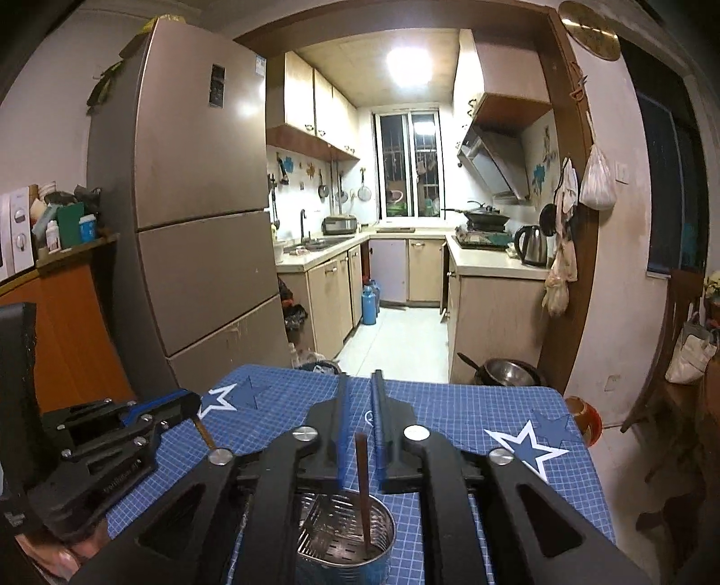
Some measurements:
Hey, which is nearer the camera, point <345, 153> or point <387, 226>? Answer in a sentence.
Point <345, 153> is in front.

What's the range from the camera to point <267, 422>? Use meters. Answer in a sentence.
I'd say 0.47 m.

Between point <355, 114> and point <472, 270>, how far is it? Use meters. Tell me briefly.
approx 2.53 m

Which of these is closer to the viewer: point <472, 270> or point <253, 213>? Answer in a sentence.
Point <253, 213> is closer to the camera.

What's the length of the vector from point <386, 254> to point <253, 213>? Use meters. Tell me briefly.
Estimated: 2.01 m.

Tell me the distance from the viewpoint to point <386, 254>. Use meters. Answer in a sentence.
I'd say 2.81 m.

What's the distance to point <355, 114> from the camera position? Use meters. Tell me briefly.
Roughly 2.64 m from the viewpoint.

